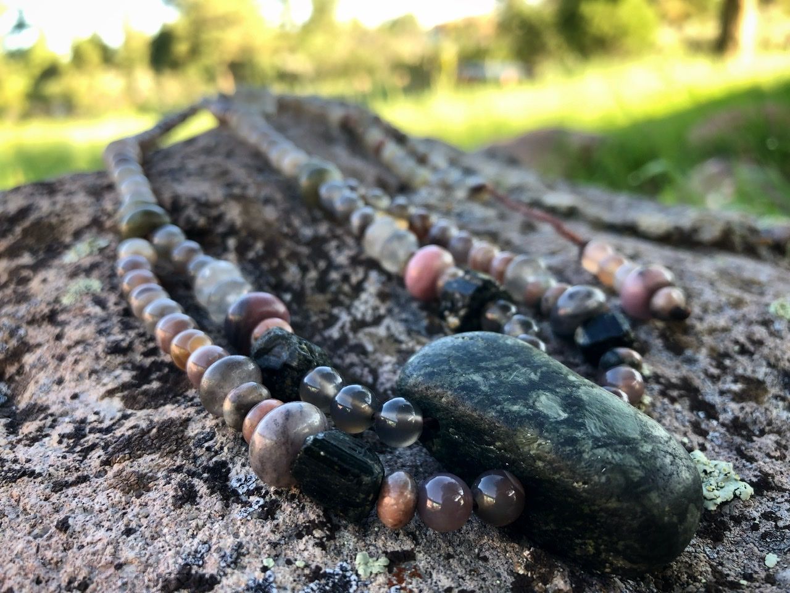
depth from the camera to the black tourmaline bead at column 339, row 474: 0.11 m
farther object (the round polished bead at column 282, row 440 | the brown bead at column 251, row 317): The brown bead
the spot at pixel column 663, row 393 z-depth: 0.14 m
